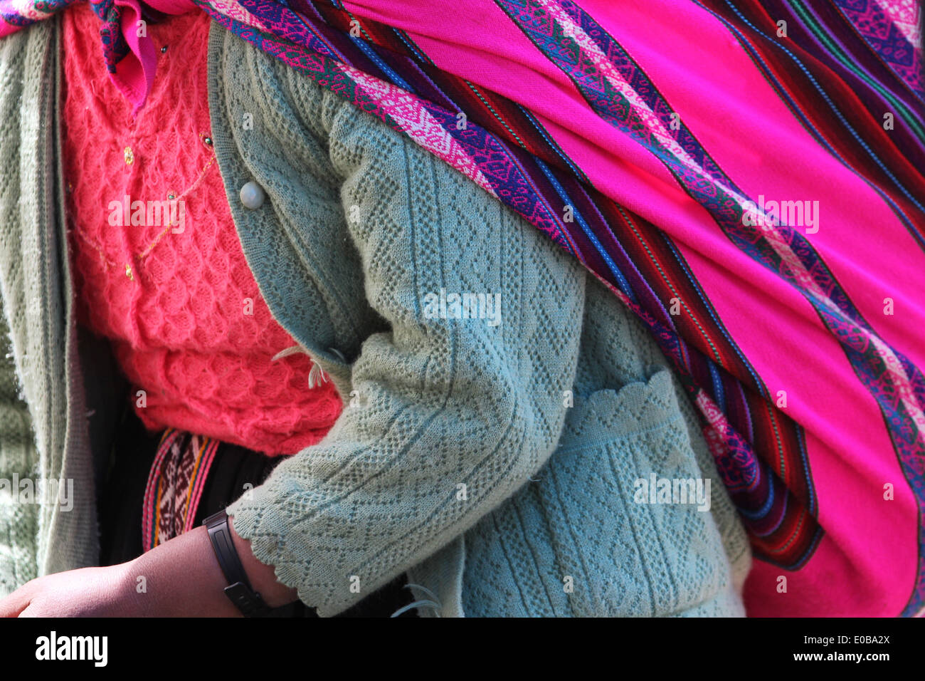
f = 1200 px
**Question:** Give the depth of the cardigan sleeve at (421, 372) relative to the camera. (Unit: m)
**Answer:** about 0.715m

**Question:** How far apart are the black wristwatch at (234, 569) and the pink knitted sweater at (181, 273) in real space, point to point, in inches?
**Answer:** about 8.0in

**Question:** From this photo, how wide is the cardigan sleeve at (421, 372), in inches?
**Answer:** about 5.1in

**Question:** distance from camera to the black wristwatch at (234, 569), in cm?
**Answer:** about 74.2cm

